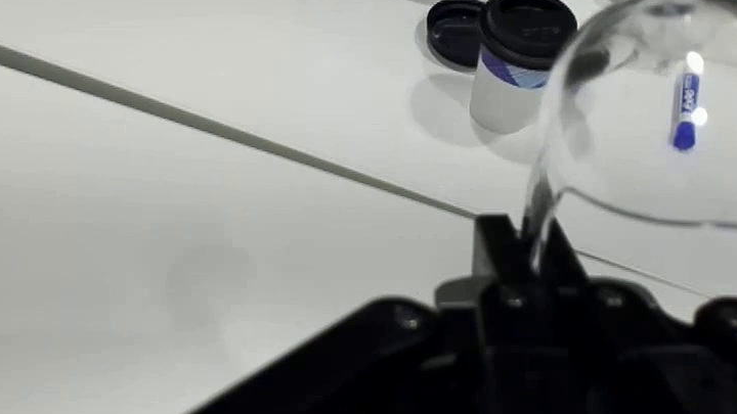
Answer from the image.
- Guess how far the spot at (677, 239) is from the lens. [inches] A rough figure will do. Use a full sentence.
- In this image, the depth of the spot at (677, 239) is roughly 23 inches.
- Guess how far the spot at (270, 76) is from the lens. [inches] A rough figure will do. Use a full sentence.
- In this image, the depth of the spot at (270, 76) is roughly 24 inches.
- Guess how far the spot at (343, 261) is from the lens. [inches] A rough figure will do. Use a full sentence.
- In this image, the depth of the spot at (343, 261) is roughly 21 inches.
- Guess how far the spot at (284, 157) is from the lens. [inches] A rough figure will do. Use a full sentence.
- In this image, the depth of the spot at (284, 157) is roughly 23 inches.
